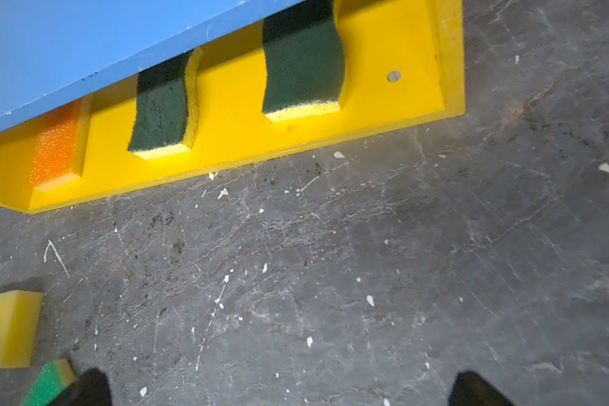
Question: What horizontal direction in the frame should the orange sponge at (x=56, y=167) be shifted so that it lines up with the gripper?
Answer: right

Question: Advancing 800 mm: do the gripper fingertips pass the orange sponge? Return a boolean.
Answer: true

